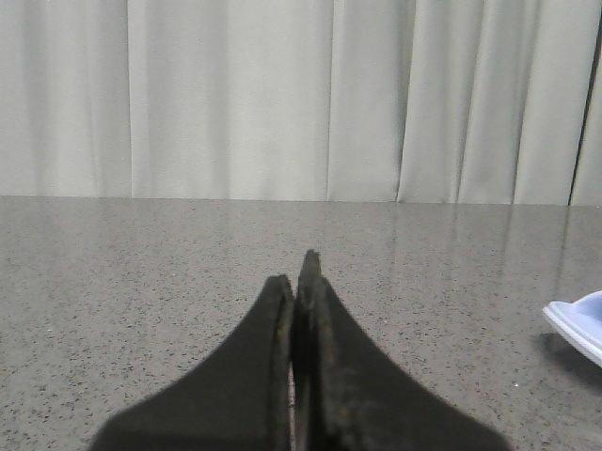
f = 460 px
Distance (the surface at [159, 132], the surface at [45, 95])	0.17 m.
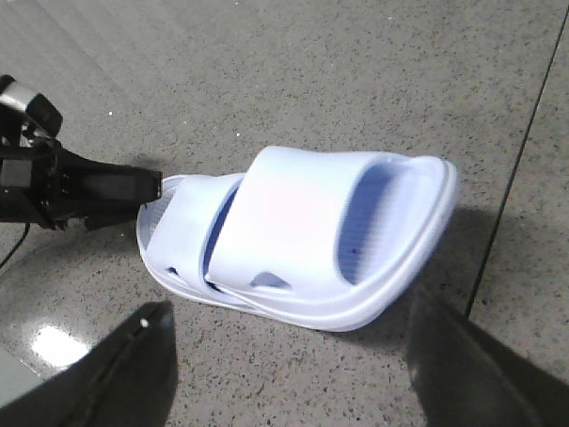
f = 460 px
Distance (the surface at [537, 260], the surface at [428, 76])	0.19 m.
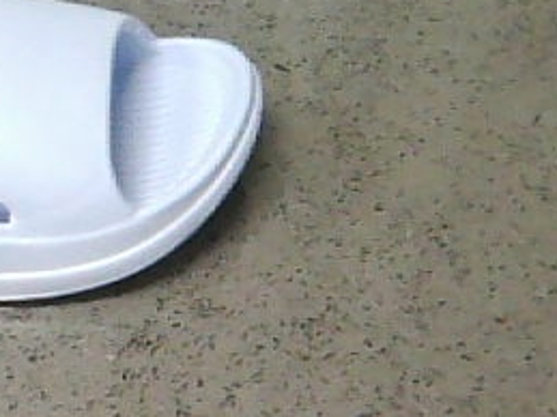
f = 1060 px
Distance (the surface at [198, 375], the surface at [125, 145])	0.07 m.
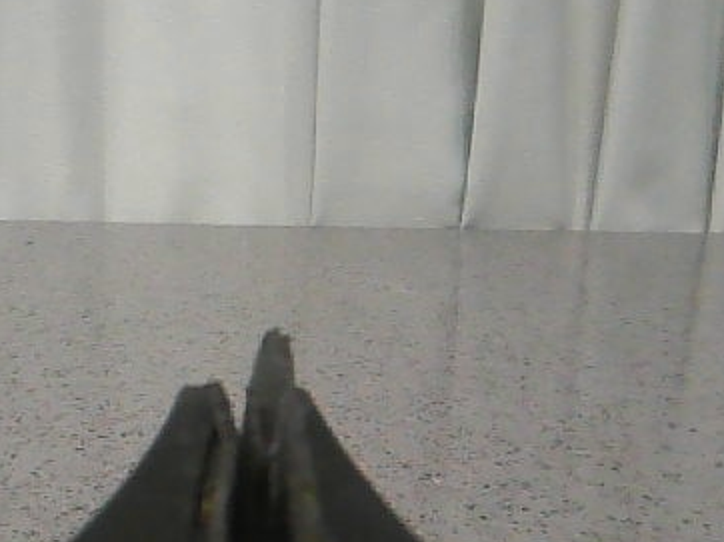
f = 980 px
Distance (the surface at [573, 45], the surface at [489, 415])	0.40 m.
